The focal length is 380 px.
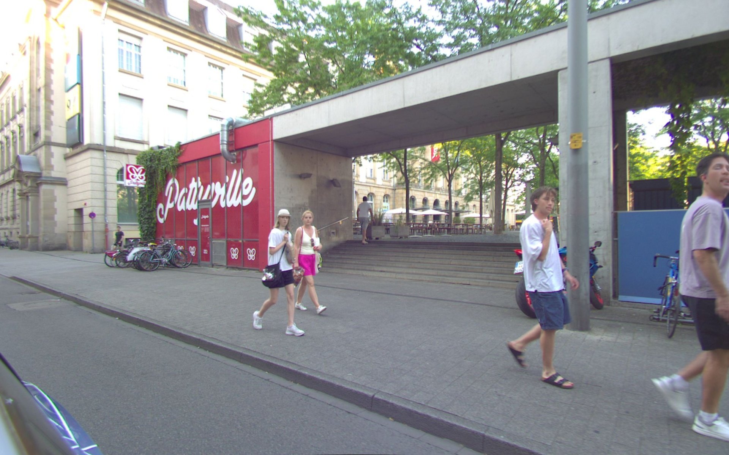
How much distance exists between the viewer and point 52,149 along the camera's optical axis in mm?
28725

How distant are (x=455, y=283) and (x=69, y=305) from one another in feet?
28.7

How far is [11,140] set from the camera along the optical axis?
129 ft

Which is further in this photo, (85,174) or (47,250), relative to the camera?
(47,250)

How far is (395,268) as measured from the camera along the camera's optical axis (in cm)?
1066

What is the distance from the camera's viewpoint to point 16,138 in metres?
37.4

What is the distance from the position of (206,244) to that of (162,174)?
466cm

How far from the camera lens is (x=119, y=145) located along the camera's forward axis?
2716 cm

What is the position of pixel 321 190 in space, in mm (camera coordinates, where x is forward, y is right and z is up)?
(13894, -1367, 1283)

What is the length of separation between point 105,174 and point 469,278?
27.0m

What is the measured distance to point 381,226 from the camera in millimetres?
17010

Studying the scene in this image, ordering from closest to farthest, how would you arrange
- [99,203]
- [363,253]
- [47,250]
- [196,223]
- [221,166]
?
1. [363,253]
2. [221,166]
3. [196,223]
4. [99,203]
5. [47,250]

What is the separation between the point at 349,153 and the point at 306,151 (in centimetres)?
215

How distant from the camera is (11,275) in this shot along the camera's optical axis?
14706 millimetres

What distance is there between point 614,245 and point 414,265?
5155 millimetres

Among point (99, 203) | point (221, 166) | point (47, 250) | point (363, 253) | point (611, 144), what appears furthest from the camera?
point (47, 250)

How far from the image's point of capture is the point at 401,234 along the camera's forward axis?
1818 centimetres

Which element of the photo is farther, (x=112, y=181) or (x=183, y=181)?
(x=112, y=181)

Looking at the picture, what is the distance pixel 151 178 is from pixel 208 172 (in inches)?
190

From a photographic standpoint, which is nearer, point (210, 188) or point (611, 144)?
point (611, 144)

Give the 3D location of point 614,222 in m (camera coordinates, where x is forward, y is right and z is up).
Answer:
(6.45, 4.35, 0.07)

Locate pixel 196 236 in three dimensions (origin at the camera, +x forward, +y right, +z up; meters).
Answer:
(15.48, -6.64, -0.41)

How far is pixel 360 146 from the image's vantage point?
14590 mm
